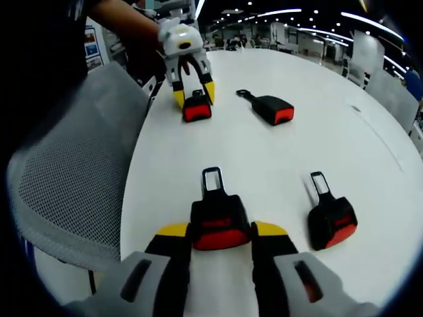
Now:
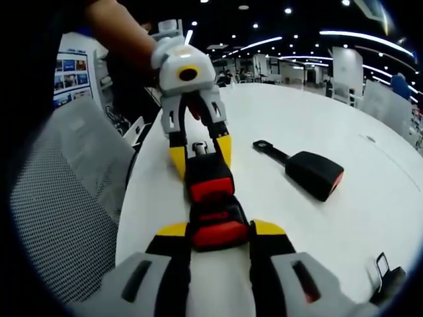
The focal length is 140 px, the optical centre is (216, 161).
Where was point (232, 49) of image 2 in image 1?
[249, 14]
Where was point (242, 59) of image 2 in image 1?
[259, 25]
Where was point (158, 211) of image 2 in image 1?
[163, 127]
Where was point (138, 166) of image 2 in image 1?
[152, 108]
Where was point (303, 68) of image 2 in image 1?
[323, 43]
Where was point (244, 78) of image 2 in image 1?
[260, 43]
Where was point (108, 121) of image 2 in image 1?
[129, 79]
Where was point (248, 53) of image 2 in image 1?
[265, 20]
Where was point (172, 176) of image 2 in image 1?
[175, 111]
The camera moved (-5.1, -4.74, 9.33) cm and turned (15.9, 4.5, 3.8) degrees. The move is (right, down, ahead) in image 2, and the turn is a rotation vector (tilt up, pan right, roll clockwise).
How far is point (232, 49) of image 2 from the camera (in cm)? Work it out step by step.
Match in image 1: (249, 14)
Lens distortion: too large to triangulate
Estimated depth ≈ 464.3 cm
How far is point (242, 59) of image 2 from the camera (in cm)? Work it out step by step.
Match in image 1: (259, 25)
Lens distortion: too large to triangulate
Estimated depth ≈ 485.6 cm
